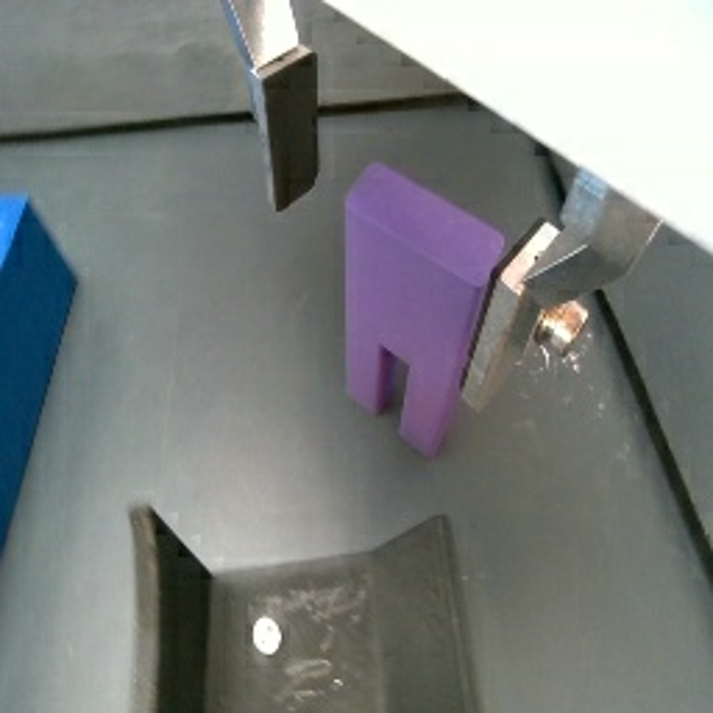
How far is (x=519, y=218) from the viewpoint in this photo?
0.287 metres

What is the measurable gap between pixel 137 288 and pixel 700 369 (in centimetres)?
30.5

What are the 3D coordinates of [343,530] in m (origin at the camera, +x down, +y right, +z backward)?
(0.060, -0.002, -0.204)

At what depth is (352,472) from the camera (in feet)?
0.707

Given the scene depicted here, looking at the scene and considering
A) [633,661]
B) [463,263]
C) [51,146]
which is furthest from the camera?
[51,146]

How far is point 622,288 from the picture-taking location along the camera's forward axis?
0.789 feet

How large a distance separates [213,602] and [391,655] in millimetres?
77

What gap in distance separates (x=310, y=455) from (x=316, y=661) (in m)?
0.071

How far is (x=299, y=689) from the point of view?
6.74 inches

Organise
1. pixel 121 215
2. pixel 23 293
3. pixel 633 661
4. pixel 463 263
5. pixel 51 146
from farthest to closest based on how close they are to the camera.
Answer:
pixel 51 146, pixel 121 215, pixel 23 293, pixel 633 661, pixel 463 263

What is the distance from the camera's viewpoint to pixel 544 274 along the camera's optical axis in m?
0.108

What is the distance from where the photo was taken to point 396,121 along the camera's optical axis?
330 mm

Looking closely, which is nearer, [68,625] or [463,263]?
[463,263]

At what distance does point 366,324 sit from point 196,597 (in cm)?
10.5

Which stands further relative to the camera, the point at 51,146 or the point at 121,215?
the point at 51,146

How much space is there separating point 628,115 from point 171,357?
23.1 cm

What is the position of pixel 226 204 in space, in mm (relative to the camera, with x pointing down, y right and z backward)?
(-79, -82, -294)

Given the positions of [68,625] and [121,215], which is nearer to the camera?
[68,625]

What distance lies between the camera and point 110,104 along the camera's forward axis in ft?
1.044

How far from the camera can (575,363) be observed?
240 mm

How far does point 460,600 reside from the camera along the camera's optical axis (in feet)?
0.515

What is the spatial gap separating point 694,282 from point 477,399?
152mm

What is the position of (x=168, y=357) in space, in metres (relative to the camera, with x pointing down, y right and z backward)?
(-0.001, -0.101, -0.244)
